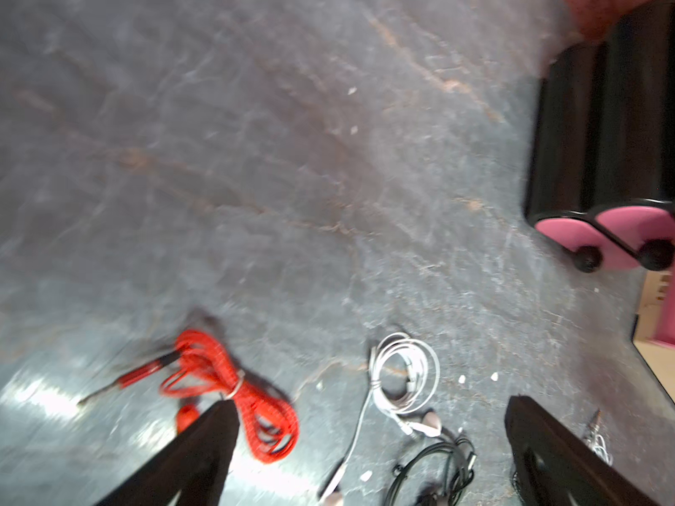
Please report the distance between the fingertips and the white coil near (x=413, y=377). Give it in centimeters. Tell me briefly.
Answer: My estimate: 15.5 centimeters.
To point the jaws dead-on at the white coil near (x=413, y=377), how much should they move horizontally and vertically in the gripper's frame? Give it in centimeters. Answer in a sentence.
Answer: Move 3.4 centimeters right and 10.8 centimeters down.
